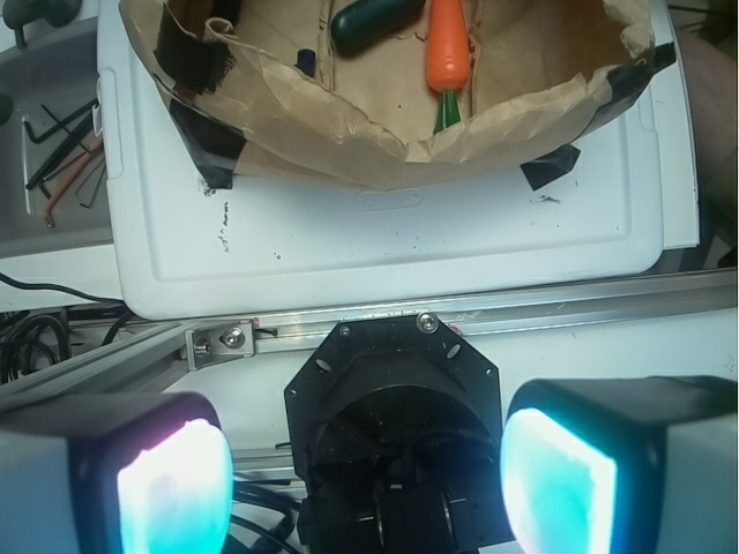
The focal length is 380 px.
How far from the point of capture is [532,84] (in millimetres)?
275

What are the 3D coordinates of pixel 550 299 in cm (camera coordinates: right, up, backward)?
(15.6, -1.4, -29.4)

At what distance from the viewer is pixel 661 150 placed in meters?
0.28

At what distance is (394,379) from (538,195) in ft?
0.60

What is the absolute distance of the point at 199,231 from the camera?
11.40 inches

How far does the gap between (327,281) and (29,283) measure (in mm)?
256

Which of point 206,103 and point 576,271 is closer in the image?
point 206,103

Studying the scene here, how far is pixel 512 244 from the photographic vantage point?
0.29 meters

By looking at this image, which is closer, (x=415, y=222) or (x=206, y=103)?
(x=206, y=103)

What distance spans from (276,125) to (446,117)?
0.16 metres

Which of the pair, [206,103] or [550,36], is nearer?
[206,103]

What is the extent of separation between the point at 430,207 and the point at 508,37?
14.0 centimetres

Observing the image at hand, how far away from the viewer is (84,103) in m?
0.30

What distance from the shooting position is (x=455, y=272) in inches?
11.48

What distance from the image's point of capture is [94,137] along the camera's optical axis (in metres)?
0.30

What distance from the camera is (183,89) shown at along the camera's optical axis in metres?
0.16

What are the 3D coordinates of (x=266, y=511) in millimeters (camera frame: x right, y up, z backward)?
(-71, -191, -309)

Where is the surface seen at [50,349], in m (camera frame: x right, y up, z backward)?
(-0.252, -0.056, -0.302)

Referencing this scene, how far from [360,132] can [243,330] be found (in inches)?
7.20

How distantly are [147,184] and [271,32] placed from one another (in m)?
0.15

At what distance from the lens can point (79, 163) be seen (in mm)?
300
